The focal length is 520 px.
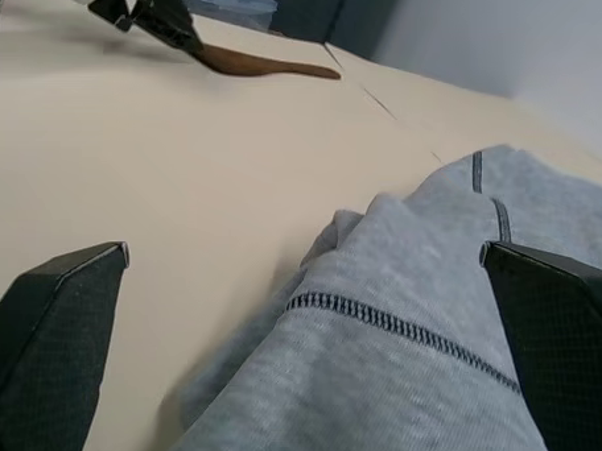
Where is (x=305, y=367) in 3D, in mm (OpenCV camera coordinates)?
(1, 40, 148)

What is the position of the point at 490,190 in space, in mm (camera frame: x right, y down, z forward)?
(122, -23, 345)

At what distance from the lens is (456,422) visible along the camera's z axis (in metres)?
0.144

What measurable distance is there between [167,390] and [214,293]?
60mm

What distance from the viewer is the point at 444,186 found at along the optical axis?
310 millimetres

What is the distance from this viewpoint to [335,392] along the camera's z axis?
0.142 meters

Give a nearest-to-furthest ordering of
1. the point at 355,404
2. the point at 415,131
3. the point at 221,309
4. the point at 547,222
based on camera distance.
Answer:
1. the point at 355,404
2. the point at 221,309
3. the point at 547,222
4. the point at 415,131

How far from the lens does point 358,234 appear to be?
20.5 centimetres

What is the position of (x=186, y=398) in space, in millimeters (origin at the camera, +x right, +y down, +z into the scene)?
(-39, 59, 176)

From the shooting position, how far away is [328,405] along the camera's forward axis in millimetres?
139

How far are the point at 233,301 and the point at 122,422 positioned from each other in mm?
80

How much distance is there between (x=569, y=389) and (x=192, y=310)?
166 mm

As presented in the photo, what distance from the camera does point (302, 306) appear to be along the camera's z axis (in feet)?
0.550

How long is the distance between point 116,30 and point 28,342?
49.1 cm

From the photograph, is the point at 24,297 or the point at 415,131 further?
the point at 415,131

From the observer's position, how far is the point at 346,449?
13.0 centimetres

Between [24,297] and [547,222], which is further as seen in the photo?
[547,222]

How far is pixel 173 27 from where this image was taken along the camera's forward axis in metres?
0.428

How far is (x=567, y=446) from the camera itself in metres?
0.079

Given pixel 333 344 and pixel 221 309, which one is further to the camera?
pixel 221 309

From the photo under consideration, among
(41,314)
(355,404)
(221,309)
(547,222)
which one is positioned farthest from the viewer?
(547,222)

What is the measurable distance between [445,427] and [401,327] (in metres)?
0.032

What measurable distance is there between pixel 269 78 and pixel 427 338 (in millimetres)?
419
